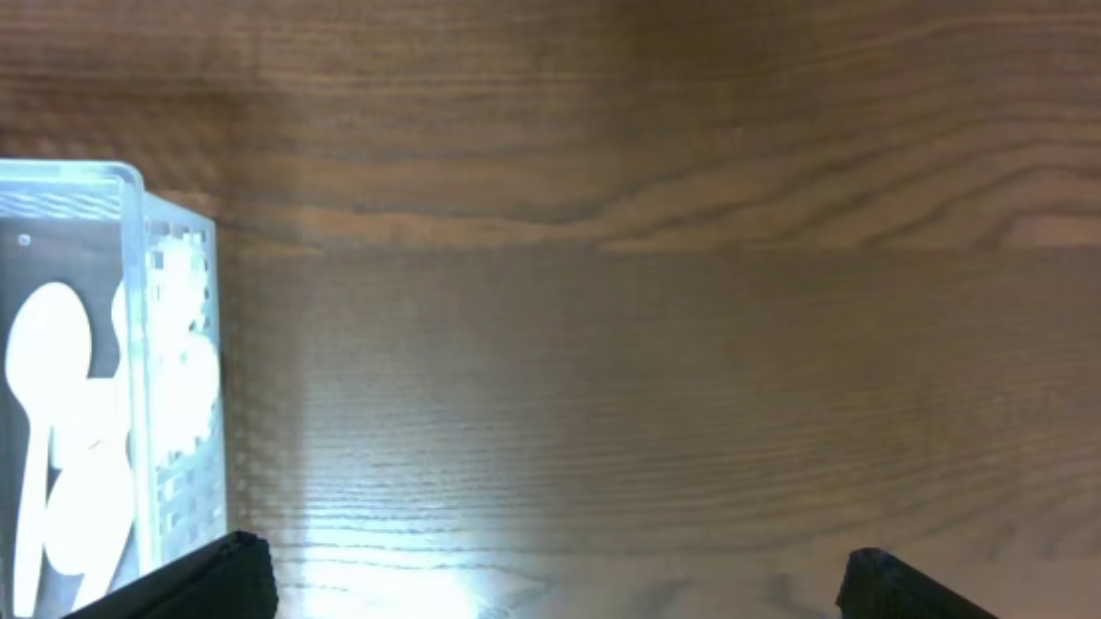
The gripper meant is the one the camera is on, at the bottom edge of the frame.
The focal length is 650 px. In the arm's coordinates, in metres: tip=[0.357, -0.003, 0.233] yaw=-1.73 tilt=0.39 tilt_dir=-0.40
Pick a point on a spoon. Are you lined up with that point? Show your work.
Spoon: at (50, 337)
Going straight down, the gripper lands at: (509, 397)
Offset right in the image ~ -0.225 m
Offset up in the image ~ 0.031 m
Image right, in the arm's axes = (cos(yaw), sin(yaw)) = (cos(-1.73), sin(-1.73)) = (-0.159, -0.987)
Image up, in the arm's axes = (-sin(yaw), cos(yaw)) = (0.987, -0.159)
Move = offset right * image right + offset up * image up = -0.225 * (-0.159, -0.987) + 0.031 * (0.987, -0.159) = (0.066, 0.217) m
New position = tip + move = (0.357, -0.003) + (0.066, 0.217) = (0.423, 0.214) m
Length of the move = sqrt(0.066**2 + 0.217**2) = 0.227 m
Lined up (within 0.02 m)? 0.227 >= 0.02, so no
